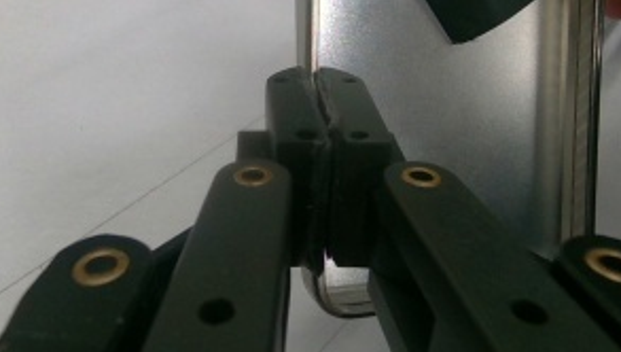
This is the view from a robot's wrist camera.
Prompt: What's the distance to the phone at pixel <454, 107> from the camera position?
(a) 22.8 cm (b) 13.1 cm
Response: b

Prompt: depth of pixel <28, 124>
(a) 19.9 cm (b) 10.0 cm
Response: a

Prompt: For this photo, is pixel <520, 15> or pixel <132, 64> closer to the camera?
(a) pixel <520, 15> (b) pixel <132, 64>
Response: a

Prompt: How far is pixel <181, 194> from me, looking through this camera?
(a) 29.0 cm (b) 19.3 cm (c) 43.6 cm
Response: b

Prompt: Could you figure out which of pixel <13, 136> and pixel <174, 346> is farther away?
(a) pixel <174, 346> (b) pixel <13, 136>
Response: b

Prompt: Find the distance between pixel <28, 124> and pixel <181, 194>.
(a) 7.9 cm (b) 4.3 cm
Response: a

Prompt: So how far is pixel <174, 346> from the phone at pixel <454, 107>?
(a) 5.5 cm (b) 10.8 cm
Response: b

Prompt: Give the depth of pixel <533, 117> relative to the camera.
(a) 3.4 cm (b) 1.7 cm (c) 6.8 cm (d) 13.6 cm
Response: d

